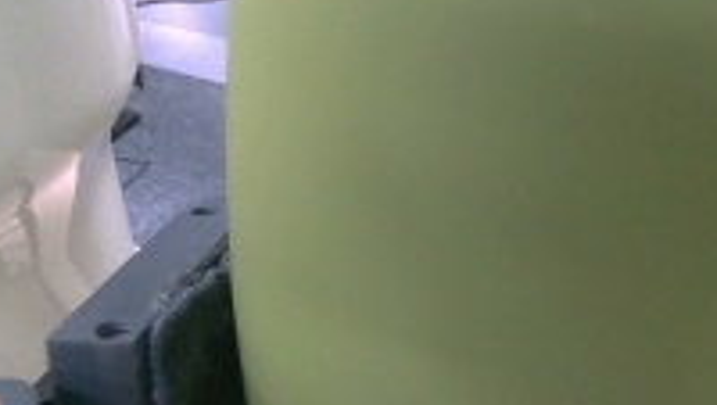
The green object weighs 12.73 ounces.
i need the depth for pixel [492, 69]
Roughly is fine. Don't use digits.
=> Two inches
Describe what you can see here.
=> A smooth yellowish-green surface fills most of the view, with a dark grey block with holes beside it, a glossy whitish object at the left and a grey floor behind.
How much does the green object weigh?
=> The green object weighs 12.73 ounces.
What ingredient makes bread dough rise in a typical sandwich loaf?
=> Yeast
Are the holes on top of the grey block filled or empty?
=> The holes look dark and empty.
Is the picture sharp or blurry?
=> It is rather soft and blurry, with little fine detail.
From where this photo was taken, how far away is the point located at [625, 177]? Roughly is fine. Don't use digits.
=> Two inches
